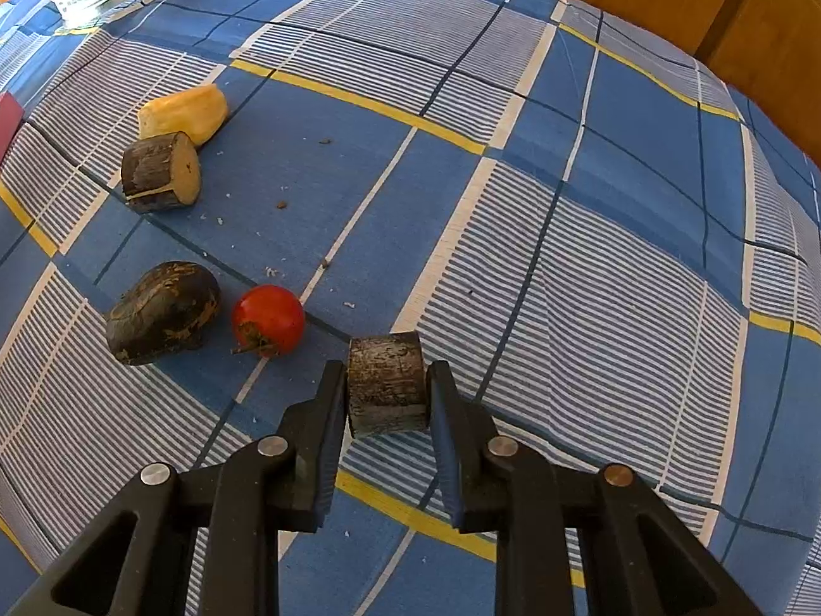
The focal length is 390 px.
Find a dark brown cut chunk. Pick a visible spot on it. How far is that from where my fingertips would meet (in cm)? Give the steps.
Where the fingertips would meet: pixel (389, 375), depth ≈ 12.9 cm
Dark brown cut chunk: pixel (388, 383), depth ≈ 11.2 cm
Ahead = object depth - fingertip depth = 11.2 - 12.9 = -1.7 cm
Right of the fingertips ≈ 0.0 cm
Down from the fingertips ≈ -0.2 cm
Total distance = √(ahead² + right² + down²) = √((-1.7)² + 0.0² + (-0.2)²) = 1.7 cm
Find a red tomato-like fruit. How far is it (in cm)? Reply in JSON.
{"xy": [268, 318], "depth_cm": 12.4}
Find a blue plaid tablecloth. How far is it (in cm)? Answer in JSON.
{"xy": [585, 206], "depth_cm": 16.8}
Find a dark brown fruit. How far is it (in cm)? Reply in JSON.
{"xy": [164, 311], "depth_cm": 10.9}
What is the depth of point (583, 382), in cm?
13.6
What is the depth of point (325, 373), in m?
0.11
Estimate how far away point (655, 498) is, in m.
0.06
